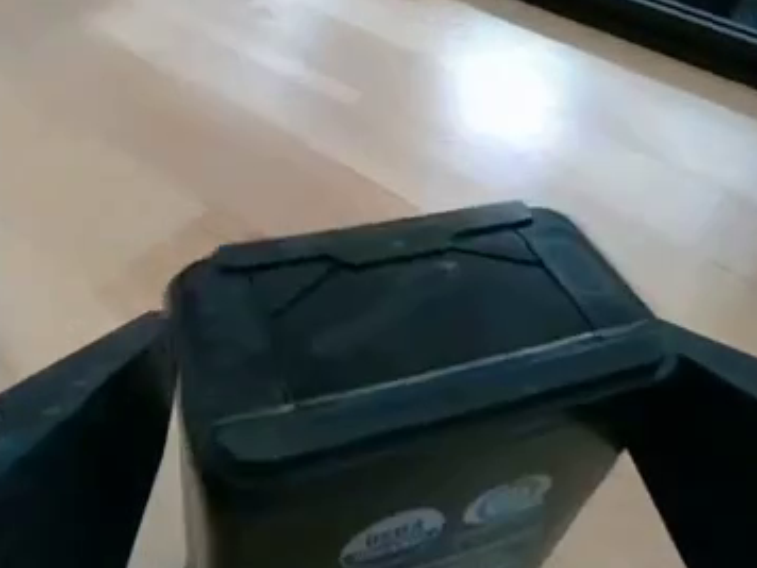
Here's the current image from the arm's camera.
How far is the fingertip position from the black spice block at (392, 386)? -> 3.7 centimeters
